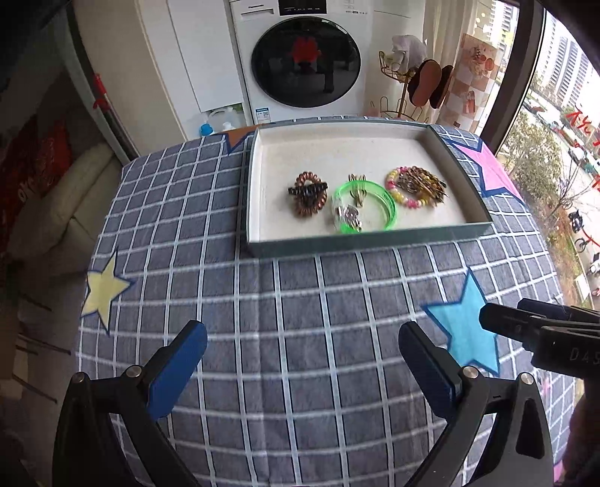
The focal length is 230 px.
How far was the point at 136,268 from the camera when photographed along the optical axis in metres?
0.25

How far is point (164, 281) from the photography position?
0.784 feet

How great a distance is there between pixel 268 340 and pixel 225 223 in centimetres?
15.0

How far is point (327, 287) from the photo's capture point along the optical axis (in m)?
0.23

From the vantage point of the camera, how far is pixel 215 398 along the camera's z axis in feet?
0.59

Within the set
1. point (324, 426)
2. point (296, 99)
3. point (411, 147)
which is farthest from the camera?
point (296, 99)

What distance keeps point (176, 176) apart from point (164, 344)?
0.26 metres

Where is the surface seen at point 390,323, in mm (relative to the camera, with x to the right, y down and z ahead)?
(85, 65, 205)

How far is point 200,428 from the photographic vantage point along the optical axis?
163 mm

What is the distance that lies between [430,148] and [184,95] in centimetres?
100.4

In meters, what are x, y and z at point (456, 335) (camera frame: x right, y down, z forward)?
(0.159, 0.082, 0.192)

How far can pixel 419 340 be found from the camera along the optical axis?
0.09 m

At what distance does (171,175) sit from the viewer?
0.33m

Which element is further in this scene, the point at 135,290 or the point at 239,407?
the point at 135,290

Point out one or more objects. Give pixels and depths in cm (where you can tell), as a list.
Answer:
- bead bracelet (407, 186)
- grey quilted cloth (300, 300): 22.1 cm
- coil hair tie (306, 198)
- shallow grey-rimmed rectangular tray (360, 245): 23.4 cm
- green bangle (369, 203)

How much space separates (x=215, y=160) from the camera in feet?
1.09

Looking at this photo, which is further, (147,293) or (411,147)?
(411,147)

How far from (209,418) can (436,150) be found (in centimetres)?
47.1
